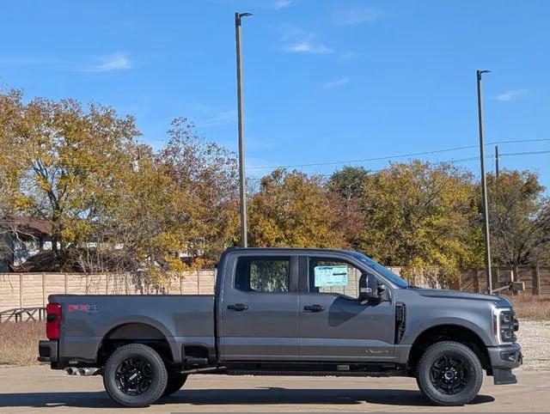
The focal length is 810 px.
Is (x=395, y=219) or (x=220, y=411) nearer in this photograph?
(x=220, y=411)

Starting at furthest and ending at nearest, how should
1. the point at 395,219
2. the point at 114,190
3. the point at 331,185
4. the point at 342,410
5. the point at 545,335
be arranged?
the point at 331,185
the point at 395,219
the point at 114,190
the point at 545,335
the point at 342,410

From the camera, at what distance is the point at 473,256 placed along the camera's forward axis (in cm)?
5759

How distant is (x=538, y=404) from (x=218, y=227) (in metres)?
34.2

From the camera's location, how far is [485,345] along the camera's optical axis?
10680mm

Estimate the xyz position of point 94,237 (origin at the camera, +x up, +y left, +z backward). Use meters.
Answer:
(-1.42, 8.40, -37.47)

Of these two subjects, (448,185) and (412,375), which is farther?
(448,185)

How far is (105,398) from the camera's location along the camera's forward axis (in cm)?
1215

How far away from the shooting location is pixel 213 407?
11.1 metres

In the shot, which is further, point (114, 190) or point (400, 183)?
point (400, 183)

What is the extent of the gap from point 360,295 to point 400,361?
102 centimetres

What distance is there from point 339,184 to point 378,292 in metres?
62.1

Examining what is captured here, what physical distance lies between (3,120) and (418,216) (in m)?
26.8

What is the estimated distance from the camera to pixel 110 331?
36.8ft

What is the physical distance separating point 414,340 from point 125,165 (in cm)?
2920

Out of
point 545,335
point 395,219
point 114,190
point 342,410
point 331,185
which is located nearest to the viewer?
point 342,410

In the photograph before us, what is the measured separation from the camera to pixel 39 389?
13422 millimetres

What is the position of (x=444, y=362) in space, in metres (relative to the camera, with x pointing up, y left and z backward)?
(-2.07, -2.27, -10.77)

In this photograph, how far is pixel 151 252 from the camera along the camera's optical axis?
37.9m

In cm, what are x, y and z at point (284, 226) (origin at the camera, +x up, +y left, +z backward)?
(-107, -50, -4478)

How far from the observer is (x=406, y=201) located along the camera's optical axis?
169 ft

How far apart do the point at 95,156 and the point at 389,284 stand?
28.5 m

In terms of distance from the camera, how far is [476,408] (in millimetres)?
10664
